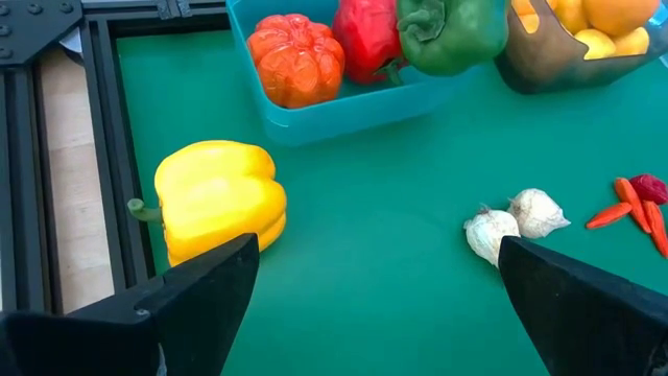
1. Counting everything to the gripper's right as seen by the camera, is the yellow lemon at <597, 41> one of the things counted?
yes
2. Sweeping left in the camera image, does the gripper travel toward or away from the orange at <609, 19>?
away from
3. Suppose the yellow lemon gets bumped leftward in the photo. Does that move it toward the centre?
yes
